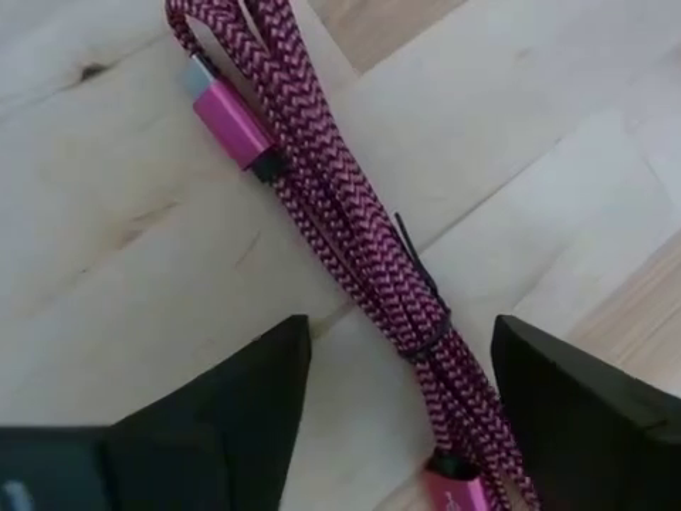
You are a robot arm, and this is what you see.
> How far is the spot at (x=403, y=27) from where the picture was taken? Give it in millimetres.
110 mm
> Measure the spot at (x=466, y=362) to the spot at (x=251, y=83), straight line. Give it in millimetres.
77 mm
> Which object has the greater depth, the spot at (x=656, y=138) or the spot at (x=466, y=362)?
the spot at (x=656, y=138)
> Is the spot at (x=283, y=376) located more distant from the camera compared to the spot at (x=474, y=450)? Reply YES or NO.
NO
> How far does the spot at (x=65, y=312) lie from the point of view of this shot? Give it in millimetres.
99 mm
